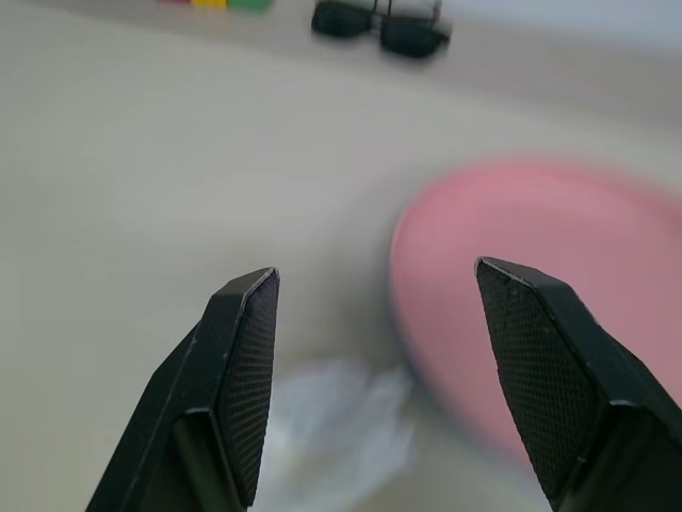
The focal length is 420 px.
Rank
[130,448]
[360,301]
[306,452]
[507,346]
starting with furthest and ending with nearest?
[360,301], [306,452], [507,346], [130,448]

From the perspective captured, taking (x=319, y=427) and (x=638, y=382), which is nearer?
(x=638, y=382)

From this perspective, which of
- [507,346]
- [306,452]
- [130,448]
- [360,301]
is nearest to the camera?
[130,448]

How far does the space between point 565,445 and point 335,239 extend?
18.4cm

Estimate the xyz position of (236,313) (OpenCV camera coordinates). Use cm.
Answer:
(-1.7, 1.0, 7.2)

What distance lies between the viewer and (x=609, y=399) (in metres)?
0.057

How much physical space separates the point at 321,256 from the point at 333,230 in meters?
0.022

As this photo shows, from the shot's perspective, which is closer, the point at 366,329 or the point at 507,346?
the point at 507,346

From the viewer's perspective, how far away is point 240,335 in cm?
7.0

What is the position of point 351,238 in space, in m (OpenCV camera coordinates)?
(0.008, -0.009, 0.243)

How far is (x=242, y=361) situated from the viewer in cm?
7.0

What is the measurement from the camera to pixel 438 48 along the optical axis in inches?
17.17

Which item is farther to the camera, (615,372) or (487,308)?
(487,308)

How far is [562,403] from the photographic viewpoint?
0.066 m

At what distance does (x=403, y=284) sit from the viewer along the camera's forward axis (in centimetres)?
19.2

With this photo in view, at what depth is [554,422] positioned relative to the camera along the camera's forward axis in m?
0.068

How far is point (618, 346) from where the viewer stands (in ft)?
0.213

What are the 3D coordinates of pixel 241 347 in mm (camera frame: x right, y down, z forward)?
(-16, 15, 70)

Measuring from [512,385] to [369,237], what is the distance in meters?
0.166

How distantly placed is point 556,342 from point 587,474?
0.019 meters

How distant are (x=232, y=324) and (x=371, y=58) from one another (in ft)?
1.363

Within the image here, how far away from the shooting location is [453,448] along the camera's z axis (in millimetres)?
156
